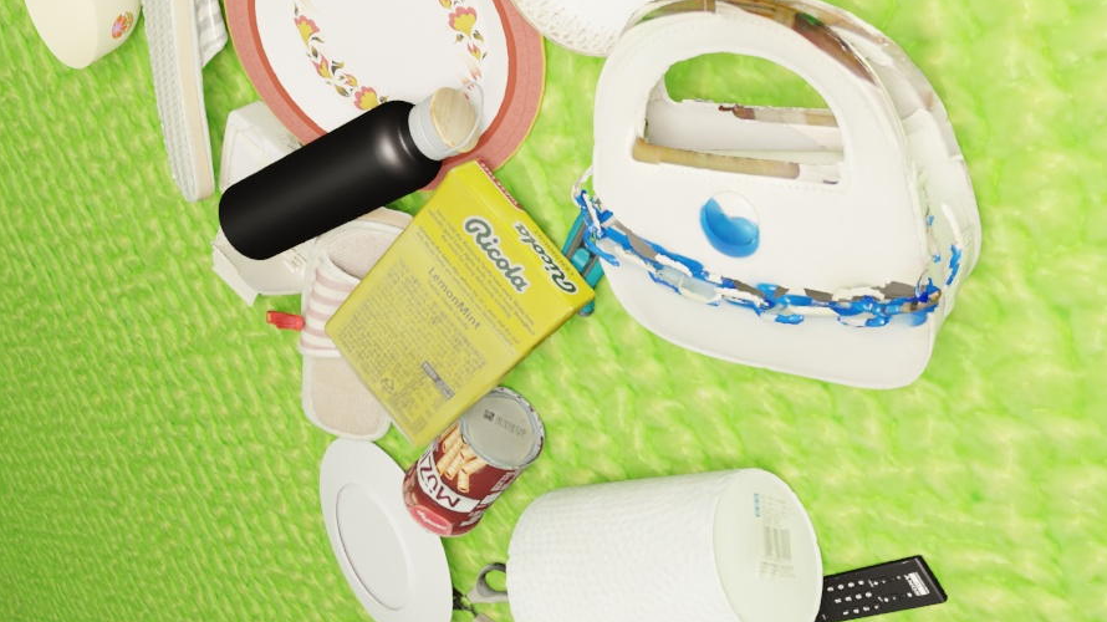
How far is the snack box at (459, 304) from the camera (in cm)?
77.9
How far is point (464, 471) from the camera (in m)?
0.839
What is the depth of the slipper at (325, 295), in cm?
90.1
